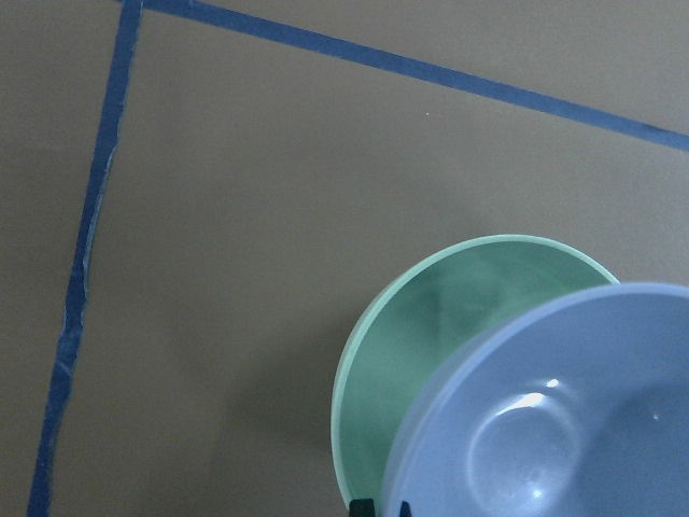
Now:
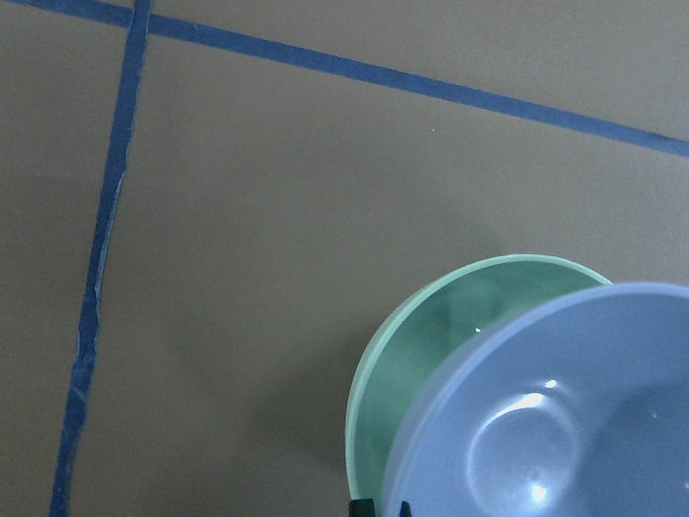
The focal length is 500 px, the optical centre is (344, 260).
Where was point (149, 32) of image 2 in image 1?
[143, 7]
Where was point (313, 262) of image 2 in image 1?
[304, 242]
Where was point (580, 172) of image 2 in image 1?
[573, 161]
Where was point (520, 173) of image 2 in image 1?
[513, 160]
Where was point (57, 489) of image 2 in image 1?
[40, 464]
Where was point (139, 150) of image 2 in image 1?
[131, 125]
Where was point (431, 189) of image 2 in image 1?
[424, 173]
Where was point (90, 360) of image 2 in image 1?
[77, 334]
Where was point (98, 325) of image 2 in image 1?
[85, 300]
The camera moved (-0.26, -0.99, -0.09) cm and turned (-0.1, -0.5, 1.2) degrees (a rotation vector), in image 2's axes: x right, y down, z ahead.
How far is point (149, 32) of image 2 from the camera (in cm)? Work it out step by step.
In image 1: (143, 7)
Lens distortion: small
Corrected for the turn = (143, 7) rotated by (0.1, 0.5, -1.2) degrees = (143, 11)
Shift in y = 11 - 32 = -21 px
Pixels from centre = 11 - 260 = -249 px
Depth = (focal length * move down - pixels from centre * move ahead) / shift = (500 * (-0.99) - (-249) * (-0.09)) / (-21) = (-495 - 22.41) / (-21) = -517.41 / (-21) = 24.6 cm
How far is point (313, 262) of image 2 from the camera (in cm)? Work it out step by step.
In image 1: (304, 242)
Lens distortion: small
Corrected for the turn = (304, 242) rotated by (0.1, 0.5, -1.2) degrees = (308, 242)
Shift in y = 242 - 262 = -20 px
Pixels from centre = 242 - 260 = -18 px
Depth = (focal length * move down - pixels from centre * move ahead) / shift = (500 * (-0.99) - (-18) * (-0.09)) / (-20) = (-495 - 1.62) / (-20) = -496.62 / (-20) = 24.8 cm
